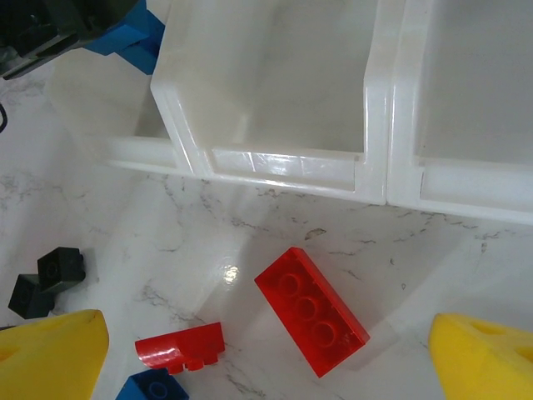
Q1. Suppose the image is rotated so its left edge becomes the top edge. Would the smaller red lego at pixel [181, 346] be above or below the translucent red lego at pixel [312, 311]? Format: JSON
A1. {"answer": "above"}

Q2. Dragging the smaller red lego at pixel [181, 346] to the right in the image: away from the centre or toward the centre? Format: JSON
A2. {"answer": "toward the centre"}

